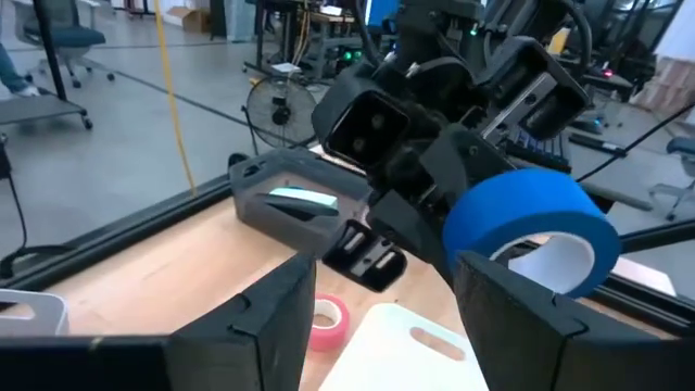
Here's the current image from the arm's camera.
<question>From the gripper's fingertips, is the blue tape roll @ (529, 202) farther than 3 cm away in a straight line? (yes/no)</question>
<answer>yes</answer>
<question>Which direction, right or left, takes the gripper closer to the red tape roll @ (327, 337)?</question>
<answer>left</answer>
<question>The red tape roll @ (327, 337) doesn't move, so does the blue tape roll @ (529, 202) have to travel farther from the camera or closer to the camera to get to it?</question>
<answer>farther</answer>
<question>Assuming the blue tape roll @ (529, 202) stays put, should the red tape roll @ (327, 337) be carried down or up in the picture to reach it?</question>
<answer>up</answer>
